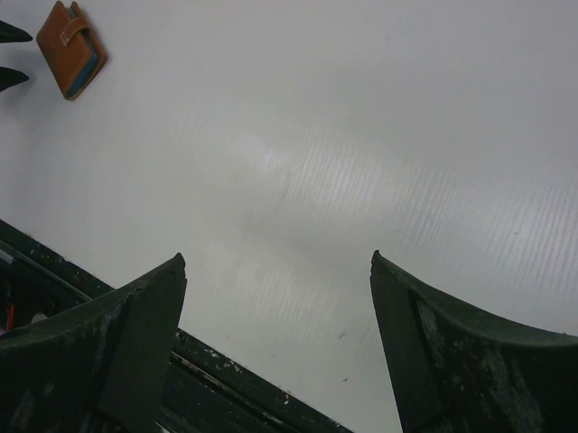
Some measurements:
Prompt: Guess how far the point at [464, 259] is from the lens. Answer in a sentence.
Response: The estimated depth of the point at [464, 259] from the camera is 26.8 cm.

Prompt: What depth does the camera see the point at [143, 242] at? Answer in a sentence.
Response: The camera sees the point at [143, 242] at a depth of 38.5 cm.

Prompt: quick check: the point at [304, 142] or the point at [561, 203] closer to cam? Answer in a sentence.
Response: Measured from the camera, the closer of the point at [304, 142] and the point at [561, 203] is the point at [561, 203].

